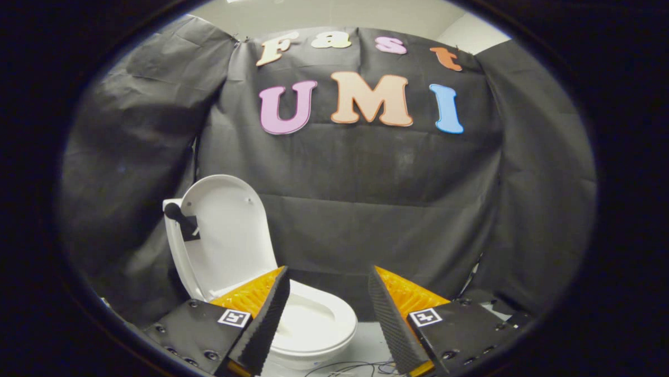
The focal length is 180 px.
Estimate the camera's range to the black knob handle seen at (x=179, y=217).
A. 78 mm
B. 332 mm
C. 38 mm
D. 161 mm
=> B
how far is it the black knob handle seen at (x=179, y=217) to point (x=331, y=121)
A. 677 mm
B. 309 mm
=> A
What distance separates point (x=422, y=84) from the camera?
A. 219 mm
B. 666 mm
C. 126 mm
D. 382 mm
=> B
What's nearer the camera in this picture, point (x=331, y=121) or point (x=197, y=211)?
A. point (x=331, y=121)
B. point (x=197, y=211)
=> B
